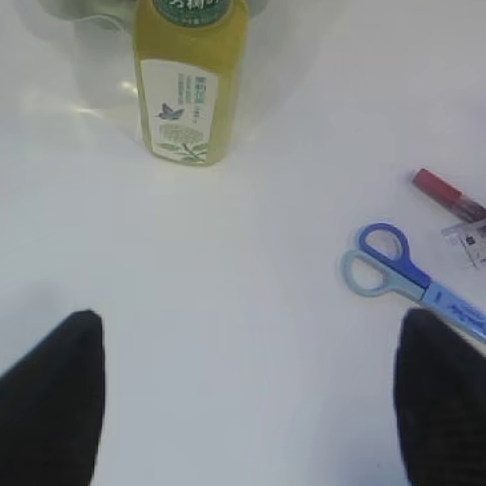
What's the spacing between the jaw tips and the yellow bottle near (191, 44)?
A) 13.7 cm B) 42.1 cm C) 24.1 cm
C)
